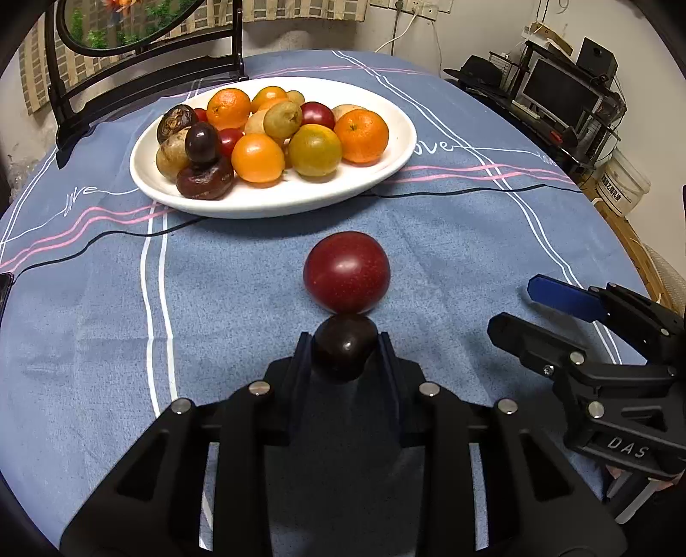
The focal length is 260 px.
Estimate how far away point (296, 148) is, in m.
0.164
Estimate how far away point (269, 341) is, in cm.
12.5
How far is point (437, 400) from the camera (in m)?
0.070
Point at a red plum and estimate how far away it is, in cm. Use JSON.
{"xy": [347, 273], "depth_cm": 11.5}
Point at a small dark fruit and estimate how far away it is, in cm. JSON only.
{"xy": [344, 348], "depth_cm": 10.6}
